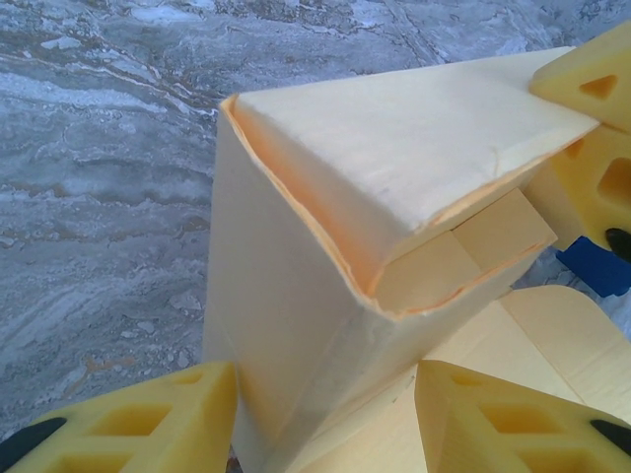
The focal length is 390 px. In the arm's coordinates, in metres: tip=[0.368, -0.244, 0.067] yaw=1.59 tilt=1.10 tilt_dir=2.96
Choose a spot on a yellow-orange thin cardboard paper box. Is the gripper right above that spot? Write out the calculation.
Yellow-orange thin cardboard paper box: at (393, 149)
Where the gripper would land: (273, 420)
Gap right in the image ≈ -0.011 m, ignoring height (the point only appears right of the landing spot because of the viewpoint)
Gap up in the image ≈ 0.019 m
Image right, in the arm's axes = (cos(yaw), sin(yaw)) = (cos(1.59), sin(1.59)) = (-0.019, 1.000)
Image up, in the arm's axes = (-sin(yaw), cos(yaw)) = (-1.000, -0.019)
Move = gap right · image right + gap up · image up = -0.011 · (-0.019, 1.000) + 0.019 · (-1.000, -0.019) = (-0.019, -0.011) m
Goal = tip + move = (0.368, -0.244) + (-0.019, -0.011) = (0.349, -0.255) m
Length of the move = √((-0.019)² + (-0.011)²) = 0.022 m
Lined up (within 0.02 m)? 0.022 ≥ 0.02, so no
